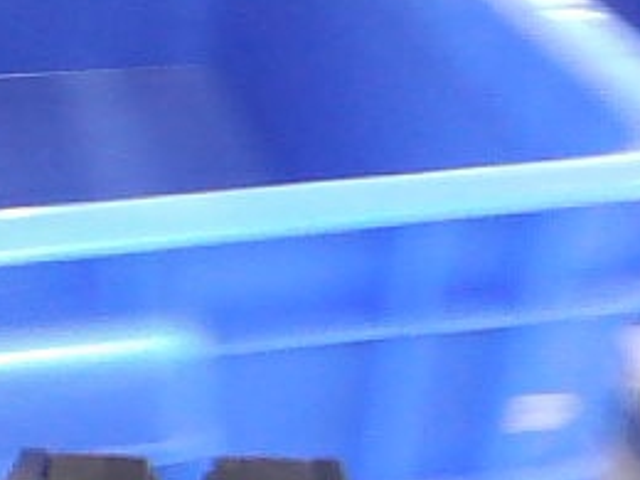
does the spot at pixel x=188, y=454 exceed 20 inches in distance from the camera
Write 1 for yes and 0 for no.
0
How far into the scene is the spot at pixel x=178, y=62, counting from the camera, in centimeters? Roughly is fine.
62 centimeters.
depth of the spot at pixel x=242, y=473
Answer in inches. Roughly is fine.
Approximately 5 inches.
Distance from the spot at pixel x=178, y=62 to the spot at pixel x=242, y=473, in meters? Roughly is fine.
Looks like 0.52 meters.
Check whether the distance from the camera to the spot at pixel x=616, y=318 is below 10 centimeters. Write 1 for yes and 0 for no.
0
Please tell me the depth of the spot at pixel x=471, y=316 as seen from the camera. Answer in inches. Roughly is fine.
The camera is 9 inches from the spot at pixel x=471, y=316.
